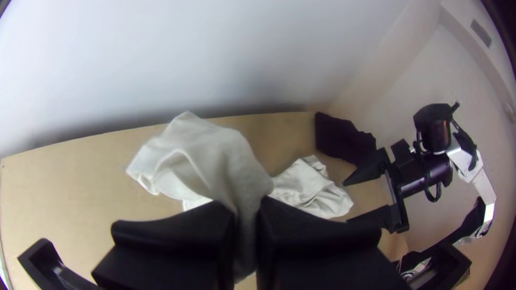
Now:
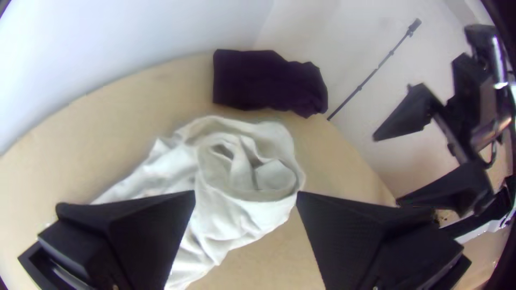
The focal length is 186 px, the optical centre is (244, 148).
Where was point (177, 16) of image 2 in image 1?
[296, 79]
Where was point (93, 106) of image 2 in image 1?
[249, 124]
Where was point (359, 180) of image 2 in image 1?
hidden
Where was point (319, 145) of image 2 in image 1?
[364, 188]
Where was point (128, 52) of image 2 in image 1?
[262, 93]
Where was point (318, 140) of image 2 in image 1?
[364, 185]
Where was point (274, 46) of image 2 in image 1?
[346, 110]
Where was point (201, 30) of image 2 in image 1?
[305, 91]
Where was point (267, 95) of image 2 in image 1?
[343, 150]
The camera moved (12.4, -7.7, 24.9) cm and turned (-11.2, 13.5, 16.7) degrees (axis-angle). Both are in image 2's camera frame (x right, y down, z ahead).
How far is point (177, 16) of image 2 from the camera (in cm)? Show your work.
Match in image 1: (296, 79)
Lens distortion: too large to triangulate
Depth ≈ 37.4 cm
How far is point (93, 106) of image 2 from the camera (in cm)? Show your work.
Match in image 1: (249, 124)
Lens distortion: too large to triangulate
Depth ≈ 23.5 cm
